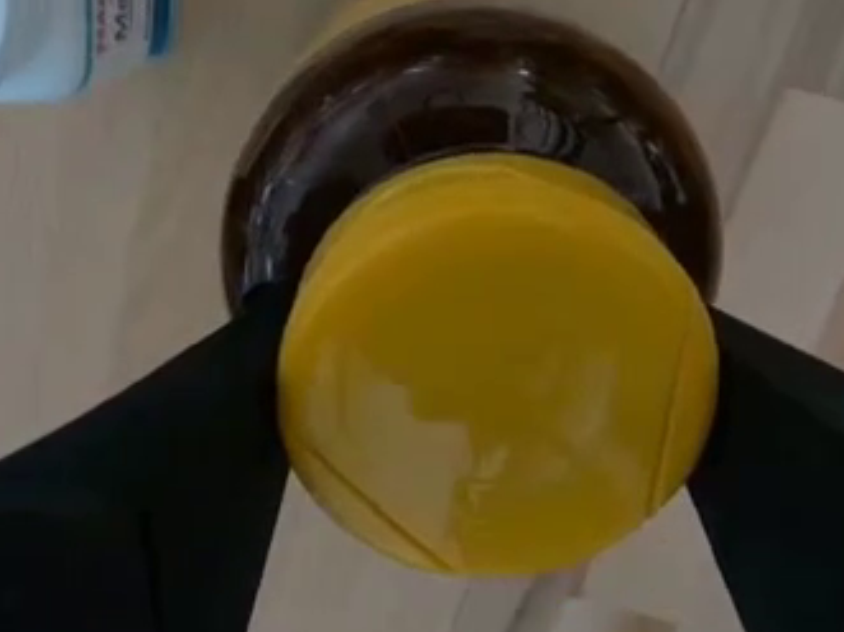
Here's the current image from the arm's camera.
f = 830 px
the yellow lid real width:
4.3 centimetres
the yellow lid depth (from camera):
8.0 centimetres
